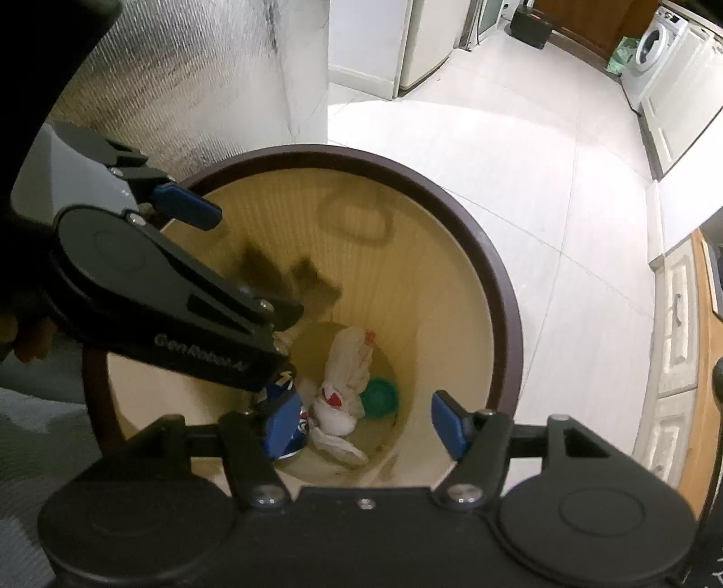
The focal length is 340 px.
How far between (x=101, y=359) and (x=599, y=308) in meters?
1.030

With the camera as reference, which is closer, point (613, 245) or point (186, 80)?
point (186, 80)

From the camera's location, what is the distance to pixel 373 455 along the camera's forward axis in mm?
370

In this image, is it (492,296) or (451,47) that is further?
(451,47)

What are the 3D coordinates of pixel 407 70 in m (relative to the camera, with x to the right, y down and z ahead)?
(0.130, -0.826, 0.920)

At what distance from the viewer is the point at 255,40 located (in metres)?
0.245

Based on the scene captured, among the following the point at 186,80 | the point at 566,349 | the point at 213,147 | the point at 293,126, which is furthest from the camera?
the point at 566,349

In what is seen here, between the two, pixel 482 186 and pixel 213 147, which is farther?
pixel 482 186

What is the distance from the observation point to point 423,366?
1.034 feet

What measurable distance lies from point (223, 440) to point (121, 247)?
65 millimetres

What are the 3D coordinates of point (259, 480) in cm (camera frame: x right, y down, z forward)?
(-2.2, 3.4, 6.0)

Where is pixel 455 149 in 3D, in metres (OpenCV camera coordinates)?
(0.272, -0.517, 0.944)

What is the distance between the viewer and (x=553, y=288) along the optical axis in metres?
0.797

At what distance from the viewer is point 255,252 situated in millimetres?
280

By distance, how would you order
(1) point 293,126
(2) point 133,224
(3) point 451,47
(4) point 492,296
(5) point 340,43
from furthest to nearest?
(3) point 451,47, (5) point 340,43, (1) point 293,126, (4) point 492,296, (2) point 133,224

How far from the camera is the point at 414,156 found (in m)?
0.916

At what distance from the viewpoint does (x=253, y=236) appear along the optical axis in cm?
26.5

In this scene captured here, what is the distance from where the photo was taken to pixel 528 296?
78.3 centimetres

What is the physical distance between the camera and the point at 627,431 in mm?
663

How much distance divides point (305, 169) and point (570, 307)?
81.3 centimetres

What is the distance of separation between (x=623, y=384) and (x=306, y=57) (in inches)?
39.77

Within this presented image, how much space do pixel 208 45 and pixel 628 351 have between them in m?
1.095

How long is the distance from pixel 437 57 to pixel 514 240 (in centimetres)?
85.4
